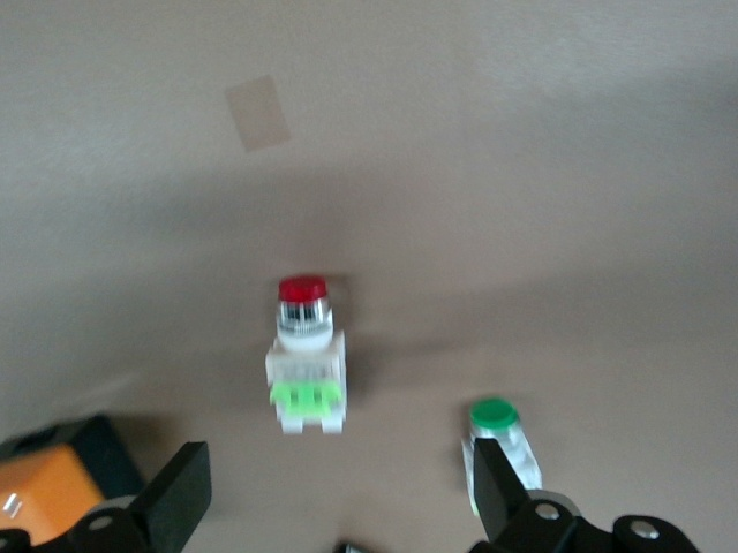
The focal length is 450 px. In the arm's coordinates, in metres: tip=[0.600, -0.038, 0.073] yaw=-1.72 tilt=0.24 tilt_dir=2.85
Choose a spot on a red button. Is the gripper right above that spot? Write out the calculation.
Red button: pixel (307, 358)
Where the gripper would land: (358, 348)
Offset right in the image ≈ -0.022 m
Offset up in the image ≈ 0.008 m, ignoring height (the point only appears below the landing spot because of the viewpoint)
Image right, in the arm's axes = (cos(yaw), sin(yaw)) = (cos(-1.72), sin(-1.72)) = (-0.149, -0.989)
Image up, in the arm's axes = (-sin(yaw), cos(yaw)) = (0.989, -0.149)
Move = offset right * image right + offset up * image up = -0.022 * (-0.149, -0.989) + 0.008 * (0.989, -0.149) = (0.011, 0.021) m
Goal = tip + move = (0.600, -0.038) + (0.011, 0.021) = (0.611, -0.017) m
Length of the move = sqrt(0.011^2 + 0.021^2) = 0.024 m
Lined up (within 0.02 m)? 0.024 >= 0.02, so no
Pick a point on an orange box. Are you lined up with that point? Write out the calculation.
Orange box: pixel (45, 489)
Where the gripper would land: (358, 348)
Offset right in the image ≈ -0.148 m
Offset up in the image ≈ -0.050 m
Image right, in the arm's axes = (cos(yaw), sin(yaw)) = (cos(-1.72), sin(-1.72)) = (-0.149, -0.989)
Image up, in the arm's axes = (-sin(yaw), cos(yaw)) = (0.989, -0.149)
Move = offset right * image right + offset up * image up = -0.148 * (-0.149, -0.989) + (-0.050) * (0.989, -0.149) = (-0.027, 0.154) m
Goal = tip + move = (0.600, -0.038) + (-0.027, 0.154) = (0.573, 0.116) m
Length of the move = sqrt((-0.027)^2 + 0.154^2) = 0.156 m
Lined up (within 0.02 m)? 0.156 >= 0.02, so no
